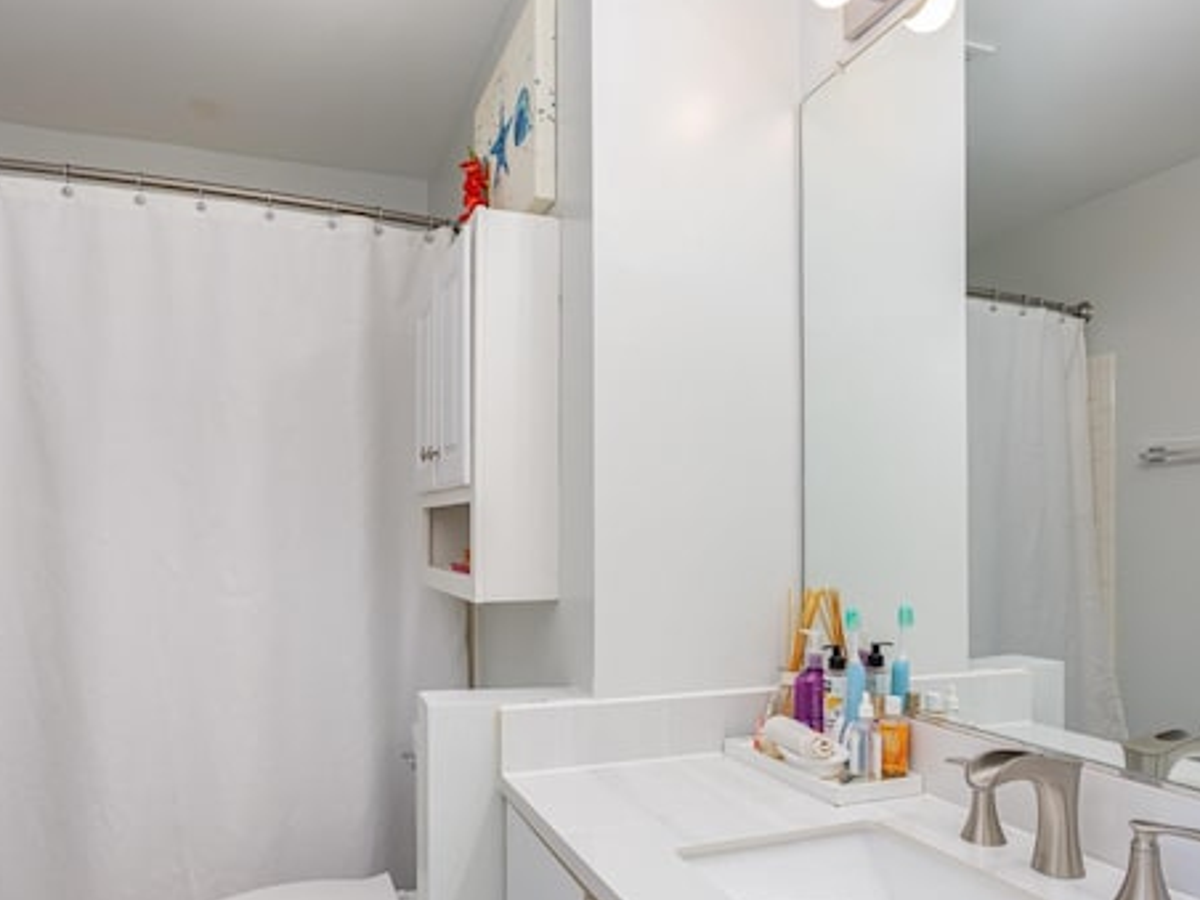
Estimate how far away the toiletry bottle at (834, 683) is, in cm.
126.7
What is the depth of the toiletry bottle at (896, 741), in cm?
119.1
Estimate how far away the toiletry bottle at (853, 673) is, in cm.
120.9
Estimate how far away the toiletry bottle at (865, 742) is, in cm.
117.5
